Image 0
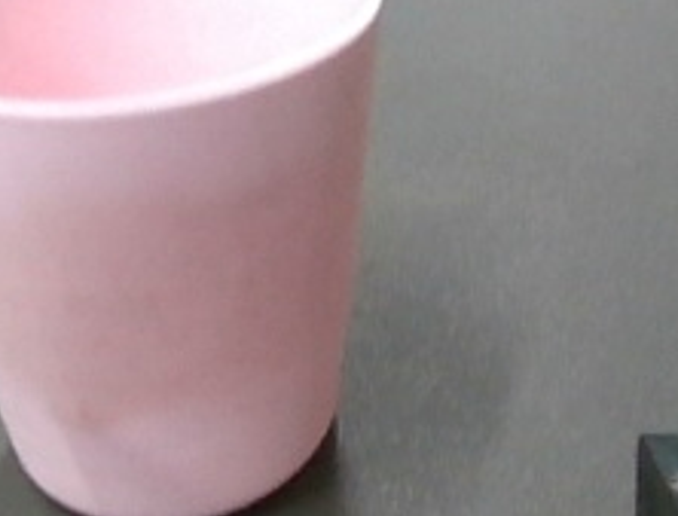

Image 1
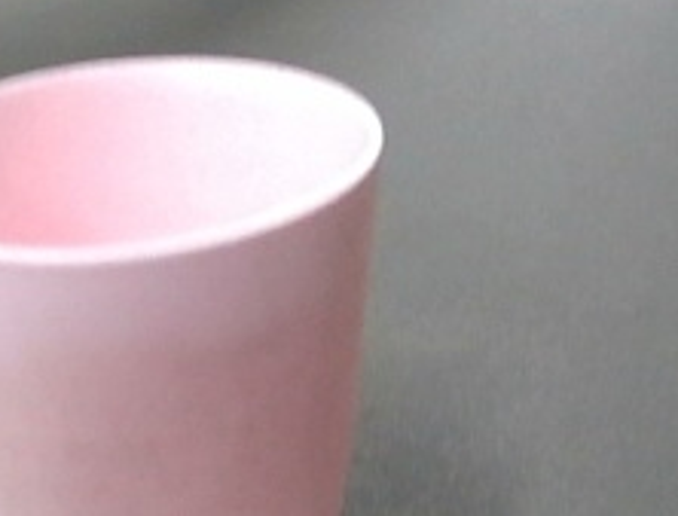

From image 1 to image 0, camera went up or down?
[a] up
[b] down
[b]
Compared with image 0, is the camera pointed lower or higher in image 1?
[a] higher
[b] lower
[a]
